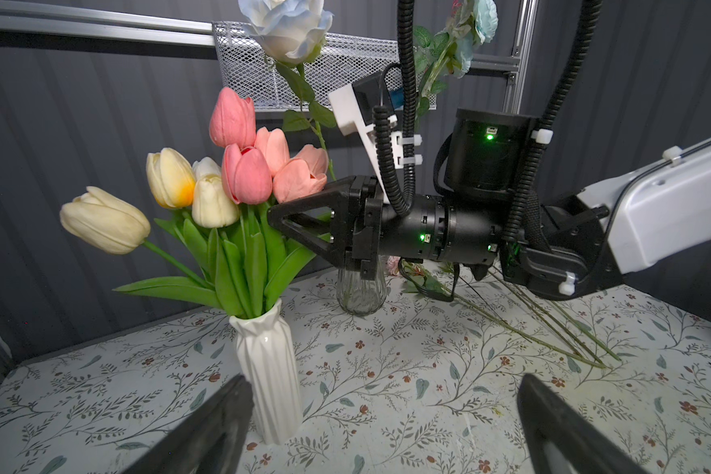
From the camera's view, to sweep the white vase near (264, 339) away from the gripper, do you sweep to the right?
No
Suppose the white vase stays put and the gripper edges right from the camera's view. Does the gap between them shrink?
No
